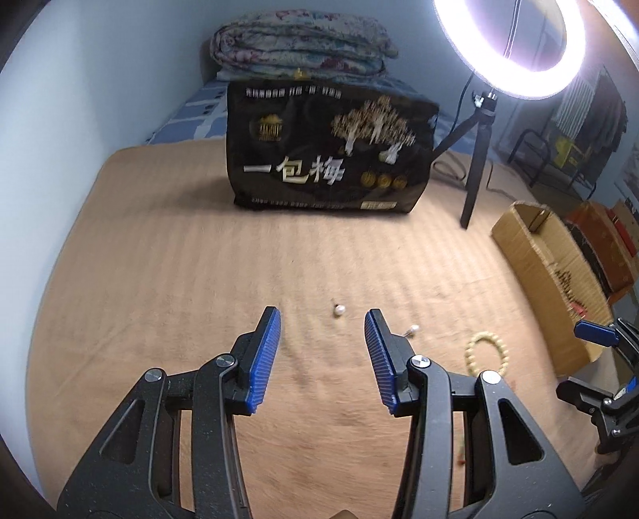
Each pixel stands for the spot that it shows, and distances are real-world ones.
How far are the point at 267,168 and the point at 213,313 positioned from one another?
15.7cm

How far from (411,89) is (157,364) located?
4.700ft

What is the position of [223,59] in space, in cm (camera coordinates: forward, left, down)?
(65.2, 35.7, -71.4)

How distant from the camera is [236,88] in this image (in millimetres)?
194

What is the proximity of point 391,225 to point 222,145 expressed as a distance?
30.6 cm

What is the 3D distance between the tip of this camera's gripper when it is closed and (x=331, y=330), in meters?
0.081

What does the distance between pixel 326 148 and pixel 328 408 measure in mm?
248

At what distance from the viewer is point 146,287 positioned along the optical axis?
200 mm

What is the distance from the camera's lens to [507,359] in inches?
7.56

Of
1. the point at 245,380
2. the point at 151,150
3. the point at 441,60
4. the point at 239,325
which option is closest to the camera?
the point at 245,380

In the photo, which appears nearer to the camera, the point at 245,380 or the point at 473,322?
the point at 245,380

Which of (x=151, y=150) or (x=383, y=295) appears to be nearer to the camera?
(x=383, y=295)

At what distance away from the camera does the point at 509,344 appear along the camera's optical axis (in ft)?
0.669

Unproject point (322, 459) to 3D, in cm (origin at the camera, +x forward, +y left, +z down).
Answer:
(13.4, -0.2, 15.4)

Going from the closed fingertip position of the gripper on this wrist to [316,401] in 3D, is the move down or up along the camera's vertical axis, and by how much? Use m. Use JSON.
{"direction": "down", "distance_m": 0.080}

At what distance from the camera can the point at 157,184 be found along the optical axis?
11.57 inches

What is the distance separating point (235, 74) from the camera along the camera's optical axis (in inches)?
28.44

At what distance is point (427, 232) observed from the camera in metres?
0.299

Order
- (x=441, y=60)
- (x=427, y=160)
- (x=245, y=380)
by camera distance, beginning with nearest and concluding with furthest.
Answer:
1. (x=245, y=380)
2. (x=427, y=160)
3. (x=441, y=60)

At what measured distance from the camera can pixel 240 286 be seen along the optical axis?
22.0 centimetres

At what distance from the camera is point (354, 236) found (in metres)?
0.277

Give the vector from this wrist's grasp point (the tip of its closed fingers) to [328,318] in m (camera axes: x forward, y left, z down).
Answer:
(0.081, -0.008, 0.024)

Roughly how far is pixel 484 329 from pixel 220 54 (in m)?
1.063

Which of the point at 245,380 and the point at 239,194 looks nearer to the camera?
the point at 245,380

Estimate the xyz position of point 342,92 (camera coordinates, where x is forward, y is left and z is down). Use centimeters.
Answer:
(21.0, -2.2, -16.0)

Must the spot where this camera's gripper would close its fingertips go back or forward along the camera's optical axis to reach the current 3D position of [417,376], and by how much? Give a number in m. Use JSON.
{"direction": "back", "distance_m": 0.061}

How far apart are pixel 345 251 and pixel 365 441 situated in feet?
0.614
